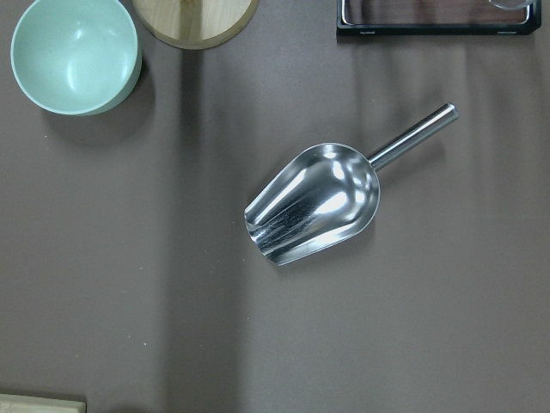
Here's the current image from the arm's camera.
i need the depth for the surface at column 451, row 64 Answer: The surface at column 451, row 64 lies at roughly 0.43 m from the camera.
Say the depth of the surface at column 192, row 187. Answer: The estimated depth of the surface at column 192, row 187 from the camera is 0.45 m.
Compute the depth of the surface at column 534, row 281 in camera coordinates. Answer: The depth at the surface at column 534, row 281 is 0.42 m.
Can you tell how far the surface at column 389, row 269 is from the camera? Answer: Seen from the camera, the surface at column 389, row 269 lies at a depth of 0.43 m.
How far into the scene is the surface at column 457, row 297, counting from the camera? Answer: From the viewpoint of this photo, the surface at column 457, row 297 is 0.42 m away.
Give an estimate of the distance between the surface at column 457, row 297 and the surface at column 282, row 187. Answer: Straight-line distance, the surface at column 457, row 297 to the surface at column 282, row 187: 0.22 m.
